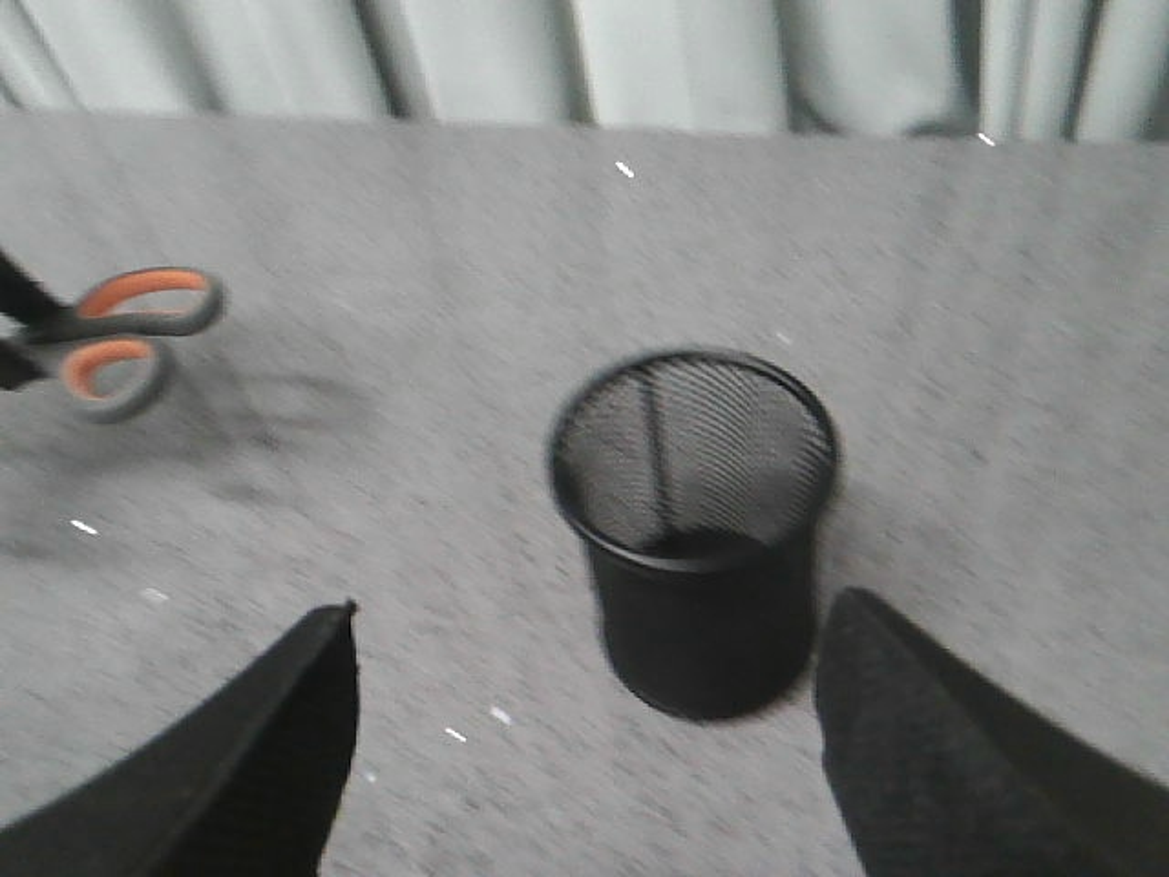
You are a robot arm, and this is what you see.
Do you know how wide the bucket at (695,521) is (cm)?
Around 8 cm across.
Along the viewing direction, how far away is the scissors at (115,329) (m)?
Around 0.37 m.
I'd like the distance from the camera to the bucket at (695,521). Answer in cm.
The camera is 35 cm from the bucket at (695,521).
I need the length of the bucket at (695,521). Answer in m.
I'd guess 0.12 m.
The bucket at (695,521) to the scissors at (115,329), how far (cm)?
Roughly 25 cm in a straight line.
